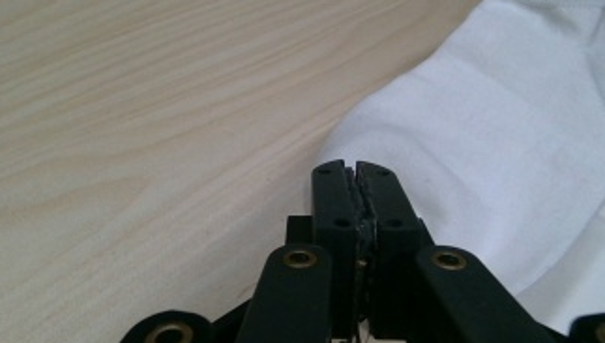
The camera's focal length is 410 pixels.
(1) Nearer to camera: the point at 403,240, or the point at 49,336?
Solution: point at 403,240
(2) Which is at a greater distance from the camera, the point at 298,109 or the point at 399,308?
Solution: point at 298,109
(3) What depth does the camera see the point at 55,147 at in inches? Just the number.
Solution: 6.5
(4) Distance between the point at 399,308 and the point at 248,107 please
[inches] Just the number.
Solution: 5.1
